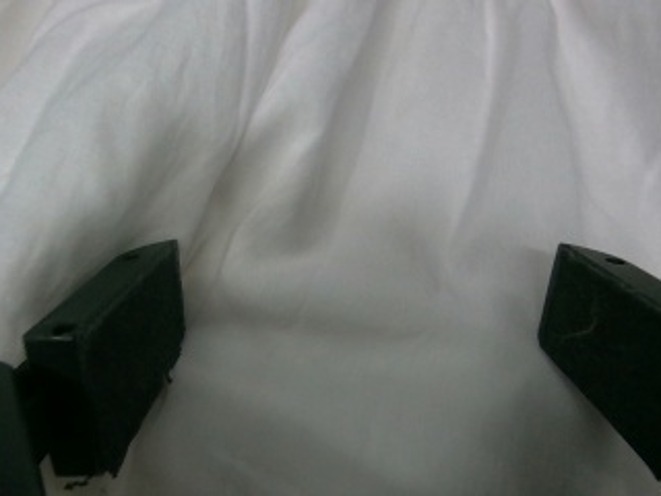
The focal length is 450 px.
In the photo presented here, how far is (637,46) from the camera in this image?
14.8 centimetres

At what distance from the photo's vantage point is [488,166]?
0.13m

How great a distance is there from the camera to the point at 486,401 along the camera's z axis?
0.290 feet

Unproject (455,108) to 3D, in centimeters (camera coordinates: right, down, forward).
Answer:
(3.8, -4.3, 13.9)

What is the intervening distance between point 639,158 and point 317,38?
0.10 m

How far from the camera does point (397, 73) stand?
0.15 metres

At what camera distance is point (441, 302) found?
9.7cm

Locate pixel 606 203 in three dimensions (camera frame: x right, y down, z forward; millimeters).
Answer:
(73, -12, 121)

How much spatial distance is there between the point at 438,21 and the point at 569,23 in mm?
44

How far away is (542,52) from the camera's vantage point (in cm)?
14.9

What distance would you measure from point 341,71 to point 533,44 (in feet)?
0.21

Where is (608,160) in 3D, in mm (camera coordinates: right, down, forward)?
(79, -25, 130)

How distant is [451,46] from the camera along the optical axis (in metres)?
0.15

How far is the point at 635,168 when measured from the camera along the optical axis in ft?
0.42

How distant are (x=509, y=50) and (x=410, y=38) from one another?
0.03 metres

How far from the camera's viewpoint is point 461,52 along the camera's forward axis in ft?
0.48

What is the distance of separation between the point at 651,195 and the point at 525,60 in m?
0.06

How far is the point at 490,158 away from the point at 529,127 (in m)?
0.02
